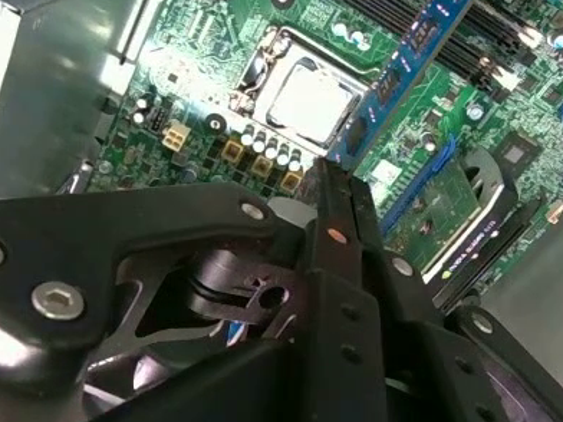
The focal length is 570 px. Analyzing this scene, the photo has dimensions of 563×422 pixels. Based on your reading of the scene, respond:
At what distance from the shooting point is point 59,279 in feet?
0.255

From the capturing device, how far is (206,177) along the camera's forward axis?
32.8 cm

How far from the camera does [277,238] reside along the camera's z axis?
0.124m

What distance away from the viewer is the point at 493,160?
0.856ft

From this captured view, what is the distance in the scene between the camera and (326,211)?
0.136 meters

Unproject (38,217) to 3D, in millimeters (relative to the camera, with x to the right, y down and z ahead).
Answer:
(-37, 1, 87)

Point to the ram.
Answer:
(440, 23)

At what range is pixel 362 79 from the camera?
291 mm

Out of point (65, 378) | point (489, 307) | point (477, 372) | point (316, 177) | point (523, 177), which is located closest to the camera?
point (65, 378)

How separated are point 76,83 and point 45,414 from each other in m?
0.192

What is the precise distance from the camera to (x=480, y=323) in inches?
4.84

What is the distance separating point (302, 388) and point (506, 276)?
30.3 centimetres

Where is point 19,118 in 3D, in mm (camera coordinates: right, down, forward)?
(-86, -30, 189)

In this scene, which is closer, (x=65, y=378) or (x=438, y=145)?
(x=65, y=378)

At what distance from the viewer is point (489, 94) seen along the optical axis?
27.5 centimetres

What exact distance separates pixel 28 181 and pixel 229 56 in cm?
11.6

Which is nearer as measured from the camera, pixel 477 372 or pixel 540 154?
pixel 477 372

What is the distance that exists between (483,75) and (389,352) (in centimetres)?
20.8
